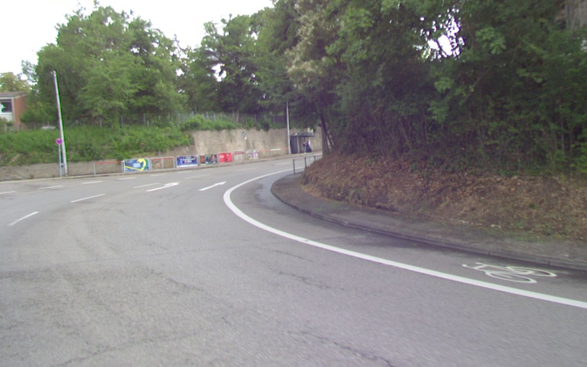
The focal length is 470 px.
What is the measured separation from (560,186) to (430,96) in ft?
14.1

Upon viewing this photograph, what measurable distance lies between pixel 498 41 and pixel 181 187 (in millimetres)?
16391

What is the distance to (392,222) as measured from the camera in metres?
10.8

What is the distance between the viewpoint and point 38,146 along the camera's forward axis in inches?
1598

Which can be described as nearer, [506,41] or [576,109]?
[506,41]

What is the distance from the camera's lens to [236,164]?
43.2m

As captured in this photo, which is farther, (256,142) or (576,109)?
(256,142)

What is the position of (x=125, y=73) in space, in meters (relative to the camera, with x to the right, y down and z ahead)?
(-14.51, -9.25, 40.68)

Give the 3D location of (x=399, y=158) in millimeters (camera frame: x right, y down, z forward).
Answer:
(3183, -736, 14096)

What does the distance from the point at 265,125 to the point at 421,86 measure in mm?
44999

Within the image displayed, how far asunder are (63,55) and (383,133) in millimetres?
38772

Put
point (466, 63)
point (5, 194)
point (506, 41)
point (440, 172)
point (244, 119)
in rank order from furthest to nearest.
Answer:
point (244, 119) → point (5, 194) → point (440, 172) → point (466, 63) → point (506, 41)

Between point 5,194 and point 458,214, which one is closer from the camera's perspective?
point 458,214

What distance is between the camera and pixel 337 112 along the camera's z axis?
19.3 meters

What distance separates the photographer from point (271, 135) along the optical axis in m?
59.6

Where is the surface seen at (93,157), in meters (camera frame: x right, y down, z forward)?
(-16.89, -2.14, 40.16)

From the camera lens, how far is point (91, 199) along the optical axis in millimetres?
17221

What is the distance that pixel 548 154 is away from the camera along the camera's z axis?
1091 cm

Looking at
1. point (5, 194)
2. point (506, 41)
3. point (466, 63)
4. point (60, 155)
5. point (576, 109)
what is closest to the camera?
point (506, 41)

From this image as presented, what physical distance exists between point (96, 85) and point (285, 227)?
1369 inches

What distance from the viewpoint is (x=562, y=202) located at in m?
9.35

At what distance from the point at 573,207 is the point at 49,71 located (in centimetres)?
4558

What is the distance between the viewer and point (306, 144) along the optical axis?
67.0 m
